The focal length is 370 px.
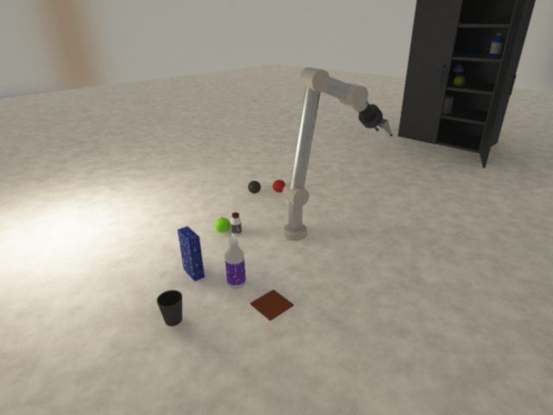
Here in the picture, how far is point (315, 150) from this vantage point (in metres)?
2.517

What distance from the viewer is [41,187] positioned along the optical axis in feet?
6.637

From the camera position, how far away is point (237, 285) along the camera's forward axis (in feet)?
4.043

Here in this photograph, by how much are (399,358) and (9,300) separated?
122.3 centimetres

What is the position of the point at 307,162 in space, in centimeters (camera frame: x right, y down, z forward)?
(11.5, -16.7, 138.5)

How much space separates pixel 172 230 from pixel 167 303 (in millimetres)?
526

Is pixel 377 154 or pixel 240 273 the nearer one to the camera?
pixel 240 273

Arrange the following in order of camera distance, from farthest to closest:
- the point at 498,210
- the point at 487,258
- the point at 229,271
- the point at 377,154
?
the point at 377,154, the point at 498,210, the point at 487,258, the point at 229,271

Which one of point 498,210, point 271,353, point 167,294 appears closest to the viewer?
point 271,353

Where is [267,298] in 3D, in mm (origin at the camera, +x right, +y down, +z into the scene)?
(-29, 293, 1186)

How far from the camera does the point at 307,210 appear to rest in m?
1.733

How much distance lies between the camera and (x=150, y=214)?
1.717 m

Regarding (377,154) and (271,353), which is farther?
(377,154)

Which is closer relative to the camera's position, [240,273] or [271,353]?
[271,353]

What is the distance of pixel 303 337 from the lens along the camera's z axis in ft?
3.433

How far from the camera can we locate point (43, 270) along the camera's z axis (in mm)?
1348

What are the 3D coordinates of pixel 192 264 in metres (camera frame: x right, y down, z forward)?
(-0.284, 0.191, 1.241)

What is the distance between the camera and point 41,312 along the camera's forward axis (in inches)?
45.36

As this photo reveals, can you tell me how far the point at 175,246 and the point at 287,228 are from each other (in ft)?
1.491

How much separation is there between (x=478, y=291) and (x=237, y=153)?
1.696m

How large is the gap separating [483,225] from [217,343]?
1233 millimetres

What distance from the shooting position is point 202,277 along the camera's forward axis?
1289mm

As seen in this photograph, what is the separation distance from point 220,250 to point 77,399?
683 millimetres
